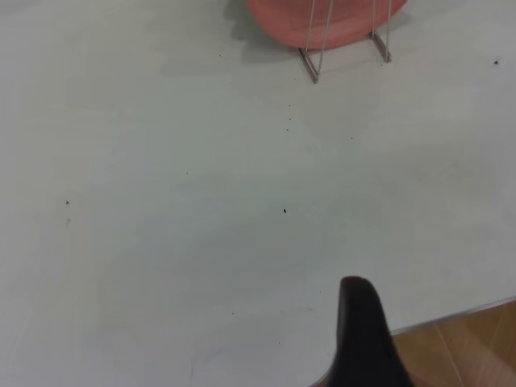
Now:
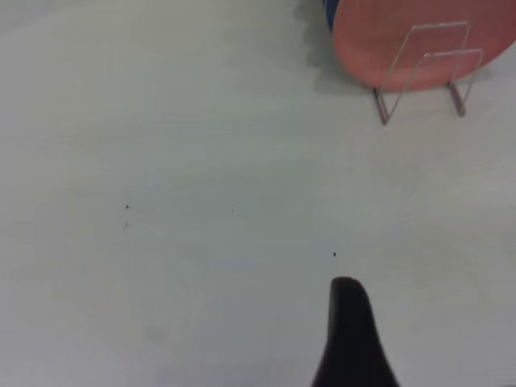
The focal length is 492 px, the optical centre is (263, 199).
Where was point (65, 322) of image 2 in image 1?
[18, 324]
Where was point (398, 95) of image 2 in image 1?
[321, 53]
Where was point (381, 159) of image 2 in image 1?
[317, 114]
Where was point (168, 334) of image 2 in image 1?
[126, 317]
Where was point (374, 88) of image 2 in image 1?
[300, 49]
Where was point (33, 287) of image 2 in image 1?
out of view
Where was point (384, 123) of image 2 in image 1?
[315, 82]
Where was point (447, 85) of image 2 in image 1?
[370, 36]
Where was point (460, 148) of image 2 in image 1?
[391, 91]
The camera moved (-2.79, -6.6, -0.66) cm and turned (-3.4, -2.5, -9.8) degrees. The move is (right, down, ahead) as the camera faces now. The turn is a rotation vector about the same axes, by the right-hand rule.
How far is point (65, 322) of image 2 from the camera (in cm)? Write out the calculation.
Same point in image 1: (18, 324)
Lens distortion: small
Without the rotation = (18, 324) rotated by (3.4, 2.5, 9.8) degrees = (32, 251)
Disparity in y = 251 - 322 = -71 px
Pixels from centre = 251 - 199 = 52 px
Depth = (focal length * move down - pixels from centre * move ahead) / disparity = (492 * (-6.6) - 52 * (-0.66)) / (-71) = (-3247.2 - (-34.32)) / (-71) = -3212.88 / (-71) = 45.3 cm
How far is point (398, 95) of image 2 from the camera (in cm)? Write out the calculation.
Same point in image 1: (321, 53)
Lens distortion: small
Without the rotation = (321, 53) rotated by (3.4, 2.5, 9.8) degrees = (371, 34)
Disparity in y = 34 - 95 = -61 px
Pixels from centre = 34 - 199 = -165 px
Depth = (focal length * move down - pixels from centre * move ahead) / disparity = (492 * (-6.6) - (-165) * (-0.66)) / (-61) = (-3247.2 - 108.9) / (-61) = -3356.1 / (-61) = 55.0 cm
